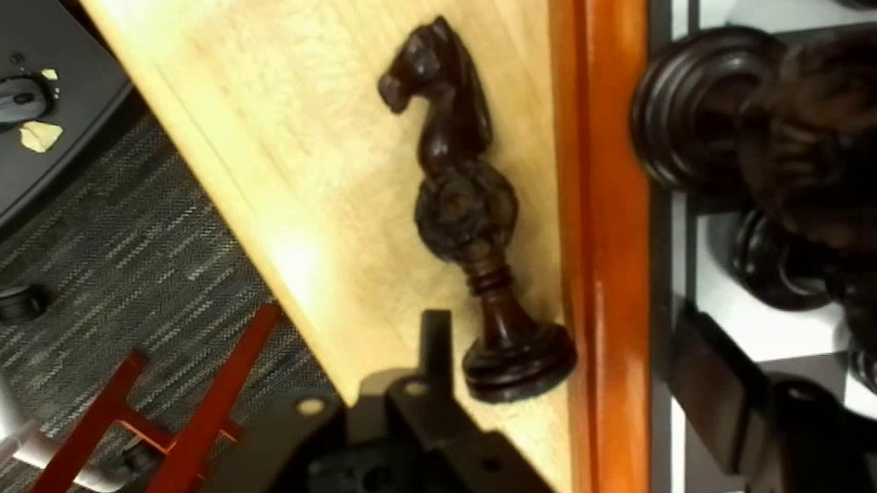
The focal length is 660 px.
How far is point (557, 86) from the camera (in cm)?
16.0
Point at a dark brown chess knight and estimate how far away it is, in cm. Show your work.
Location: (520, 357)
Opposite edges: (406, 41), (531, 396)
Size in pixels = √((531 - 406)² + (396 - 41)²) = 376 px
Physical size ≈ 8.7 cm
Depth = focal length × physical size / size in pixels = 660 × 8.7 / 376 = 15.3 cm
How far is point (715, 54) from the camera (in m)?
0.135
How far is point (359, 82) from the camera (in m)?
0.162
